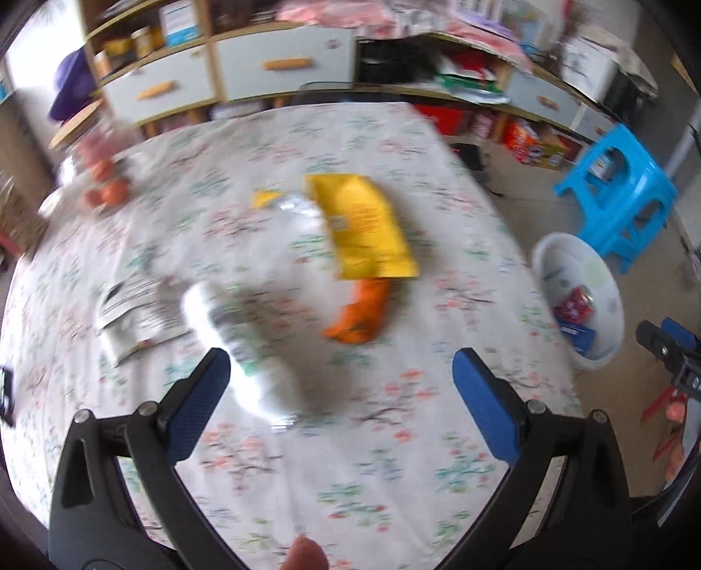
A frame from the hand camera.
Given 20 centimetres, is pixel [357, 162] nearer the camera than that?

nope

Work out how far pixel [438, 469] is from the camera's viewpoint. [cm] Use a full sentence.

The camera sees pixel [438, 469] at a depth of 14.4 centimetres.

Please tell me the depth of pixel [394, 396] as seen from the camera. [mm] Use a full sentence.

The estimated depth of pixel [394, 396] from the camera is 172 millimetres.

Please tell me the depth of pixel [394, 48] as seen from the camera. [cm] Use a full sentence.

Pixel [394, 48] appears at a camera distance of 54.3 centimetres.

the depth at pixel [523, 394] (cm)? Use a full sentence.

The distance between the lens and pixel [523, 394] is 16.7 centimetres.

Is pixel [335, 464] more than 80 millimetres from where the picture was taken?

yep

